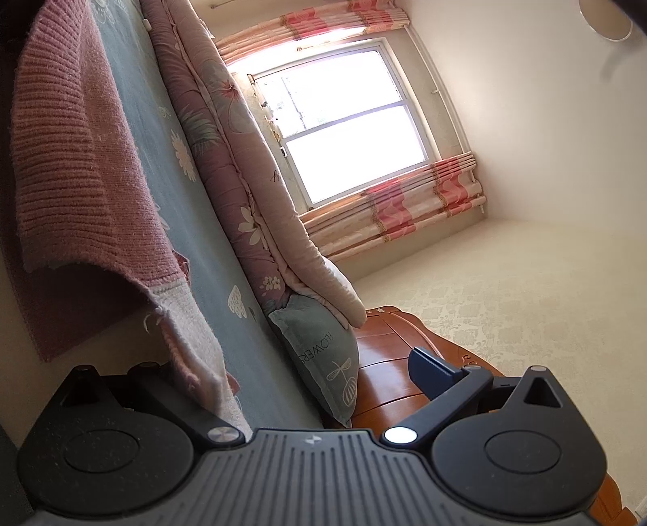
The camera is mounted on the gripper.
A straight line from the surface at (293, 88) to the surface at (205, 87) would be 1.91 metres long.
The surface at (293, 88) sits 2.33 metres from the camera.
The surface at (333, 130) has a depth from the camera of 2.47 metres.
The estimated depth of the surface at (205, 87) from the camera is 0.77 metres.
The surface at (322, 210) sits 2.38 metres from the camera.
The distance from the camera to the surface at (426, 104) is 2.41 metres.
